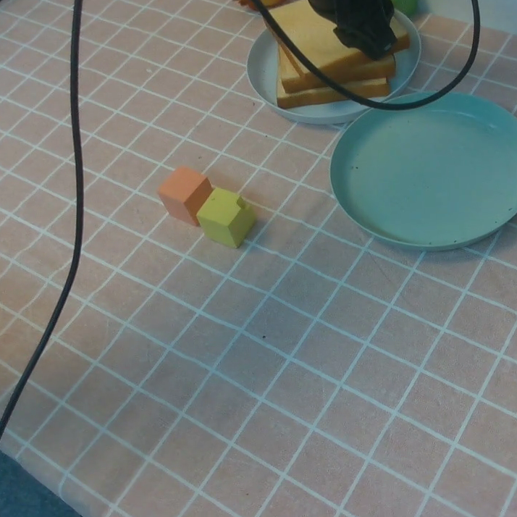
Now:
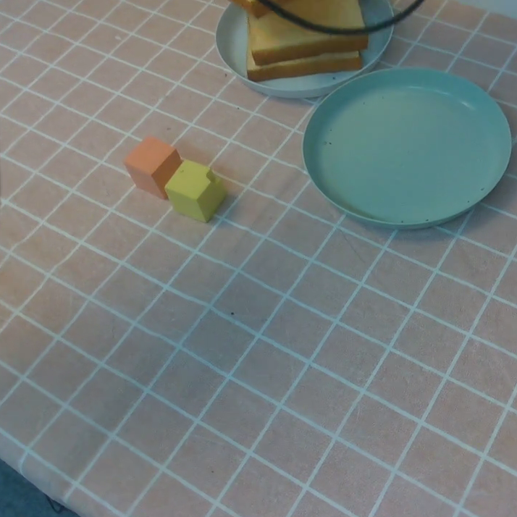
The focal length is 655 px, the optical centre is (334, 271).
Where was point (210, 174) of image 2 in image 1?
[240, 201]
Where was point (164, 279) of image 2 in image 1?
[197, 304]
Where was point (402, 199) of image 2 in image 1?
[429, 221]
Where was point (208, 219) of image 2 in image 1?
[239, 245]
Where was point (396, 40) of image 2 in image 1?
[422, 66]
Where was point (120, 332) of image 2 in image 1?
[155, 357]
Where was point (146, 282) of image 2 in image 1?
[180, 307]
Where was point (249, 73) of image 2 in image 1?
[279, 101]
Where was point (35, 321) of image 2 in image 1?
[73, 347]
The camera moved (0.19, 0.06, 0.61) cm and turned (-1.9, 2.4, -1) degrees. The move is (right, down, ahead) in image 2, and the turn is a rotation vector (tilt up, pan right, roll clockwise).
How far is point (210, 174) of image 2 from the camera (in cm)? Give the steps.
Match in image 1: (240, 201)
Lens distortion: small
Without the rotation = (240, 201) rotated by (1.9, -2.4, 1) degrees = (213, 176)
Parallax in x = 213 - 210 = 3 px, too small to triangulate
Depth ~ 58.0 cm
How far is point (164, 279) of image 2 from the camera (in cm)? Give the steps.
Match in image 1: (197, 304)
Lens distortion: small
Without the rotation = (197, 304) rotated by (1.9, -2.4, 1) degrees = (168, 280)
Parallax in x = 168 - 164 = 4 px, too small to triangulate
Depth ~ 56.7 cm
